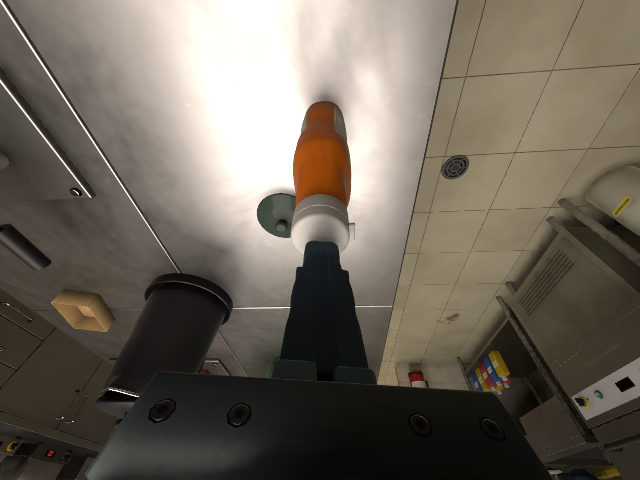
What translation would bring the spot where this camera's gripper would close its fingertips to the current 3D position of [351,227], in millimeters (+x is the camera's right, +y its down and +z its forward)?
(20, -17, -5)

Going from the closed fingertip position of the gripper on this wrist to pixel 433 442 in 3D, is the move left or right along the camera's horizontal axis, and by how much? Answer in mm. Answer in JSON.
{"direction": "right", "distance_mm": 21}

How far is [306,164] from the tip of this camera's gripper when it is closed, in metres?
0.07

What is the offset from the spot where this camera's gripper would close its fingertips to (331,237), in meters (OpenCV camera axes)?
(0.007, -0.010, -0.006)

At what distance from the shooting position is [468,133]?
1.15 meters

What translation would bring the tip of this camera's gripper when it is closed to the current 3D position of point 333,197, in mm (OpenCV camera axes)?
(8, -38, 1)

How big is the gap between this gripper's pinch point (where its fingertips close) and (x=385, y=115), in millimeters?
222

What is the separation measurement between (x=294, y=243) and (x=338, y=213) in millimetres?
36

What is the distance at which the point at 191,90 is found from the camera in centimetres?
29.0

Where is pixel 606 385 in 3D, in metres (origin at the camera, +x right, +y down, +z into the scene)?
(1.289, 0.655, 1.113)

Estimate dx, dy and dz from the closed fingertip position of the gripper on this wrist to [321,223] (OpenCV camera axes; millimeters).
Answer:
(0, -19, -13)

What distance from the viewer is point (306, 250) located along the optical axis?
0.15 metres

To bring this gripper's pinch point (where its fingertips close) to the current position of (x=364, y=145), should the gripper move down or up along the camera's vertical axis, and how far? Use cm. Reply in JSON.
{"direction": "up", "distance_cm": 13.3}

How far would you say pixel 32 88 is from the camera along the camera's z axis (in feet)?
0.96

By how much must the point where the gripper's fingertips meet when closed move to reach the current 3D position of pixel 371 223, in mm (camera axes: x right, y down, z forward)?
(84, -36, 240)

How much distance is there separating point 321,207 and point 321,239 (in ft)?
0.07

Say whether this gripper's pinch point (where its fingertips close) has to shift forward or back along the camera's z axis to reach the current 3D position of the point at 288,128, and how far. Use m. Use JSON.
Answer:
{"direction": "forward", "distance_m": 0.146}

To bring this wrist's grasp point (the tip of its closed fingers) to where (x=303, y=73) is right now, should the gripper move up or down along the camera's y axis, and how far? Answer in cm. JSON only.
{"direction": "up", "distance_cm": 19.4}

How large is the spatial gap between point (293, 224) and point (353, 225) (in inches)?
1.54

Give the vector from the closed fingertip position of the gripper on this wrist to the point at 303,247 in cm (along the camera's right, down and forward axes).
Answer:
(-1.2, -0.3, 0.1)
